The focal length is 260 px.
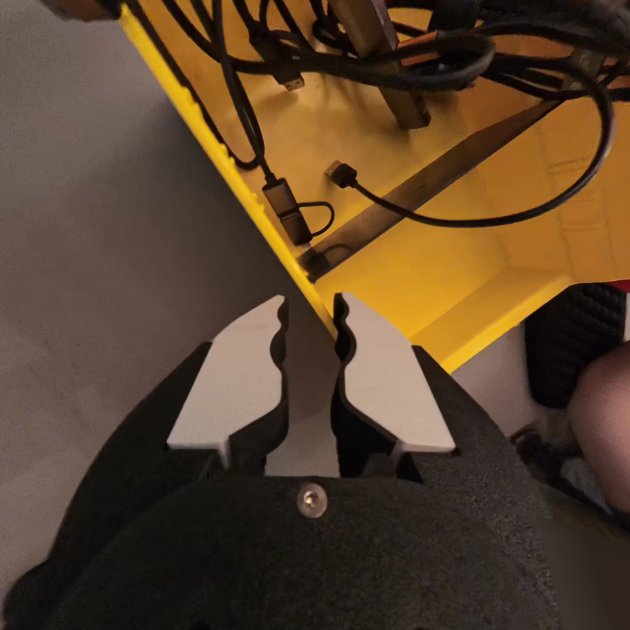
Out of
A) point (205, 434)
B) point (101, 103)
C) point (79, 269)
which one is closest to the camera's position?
point (205, 434)

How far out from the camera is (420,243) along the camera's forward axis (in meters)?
0.241

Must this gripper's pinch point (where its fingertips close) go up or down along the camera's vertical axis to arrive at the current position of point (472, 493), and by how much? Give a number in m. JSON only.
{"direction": "down", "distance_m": 0.045}

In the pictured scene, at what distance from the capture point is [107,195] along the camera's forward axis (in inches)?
6.85

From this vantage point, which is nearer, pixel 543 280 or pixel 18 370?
pixel 18 370

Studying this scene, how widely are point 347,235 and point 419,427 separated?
0.474 ft

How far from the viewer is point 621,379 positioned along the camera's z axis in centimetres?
29.5

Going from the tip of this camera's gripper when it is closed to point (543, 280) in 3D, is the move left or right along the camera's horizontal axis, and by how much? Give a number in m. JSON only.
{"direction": "right", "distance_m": 0.203}

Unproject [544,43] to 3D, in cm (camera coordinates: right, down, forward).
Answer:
(12.8, -15.2, 14.8)

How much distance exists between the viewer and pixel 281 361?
0.103 m

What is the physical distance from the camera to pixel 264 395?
74 millimetres

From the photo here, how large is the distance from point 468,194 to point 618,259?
116 millimetres

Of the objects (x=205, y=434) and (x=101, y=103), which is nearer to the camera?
(x=205, y=434)

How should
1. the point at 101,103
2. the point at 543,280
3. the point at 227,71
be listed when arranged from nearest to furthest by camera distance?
the point at 227,71
the point at 101,103
the point at 543,280

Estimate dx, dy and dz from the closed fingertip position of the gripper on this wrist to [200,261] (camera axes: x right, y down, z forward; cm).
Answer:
(-8.6, -3.2, 5.6)

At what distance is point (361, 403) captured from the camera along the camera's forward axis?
0.238 ft

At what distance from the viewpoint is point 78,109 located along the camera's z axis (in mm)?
159

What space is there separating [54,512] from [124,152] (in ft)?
0.973

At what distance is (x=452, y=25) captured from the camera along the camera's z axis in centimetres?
12.3

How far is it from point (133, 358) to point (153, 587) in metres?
0.206

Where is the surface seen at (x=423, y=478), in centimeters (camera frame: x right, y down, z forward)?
(2.3, 3.5, 5.7)

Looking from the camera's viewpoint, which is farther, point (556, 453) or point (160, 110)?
point (556, 453)

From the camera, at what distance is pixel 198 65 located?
0.166m

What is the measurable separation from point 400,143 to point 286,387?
22.2cm

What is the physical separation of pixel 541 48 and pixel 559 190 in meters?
0.088

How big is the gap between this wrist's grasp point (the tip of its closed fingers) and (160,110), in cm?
15.8

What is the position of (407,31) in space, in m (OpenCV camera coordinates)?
(0.056, -0.172, 0.160)
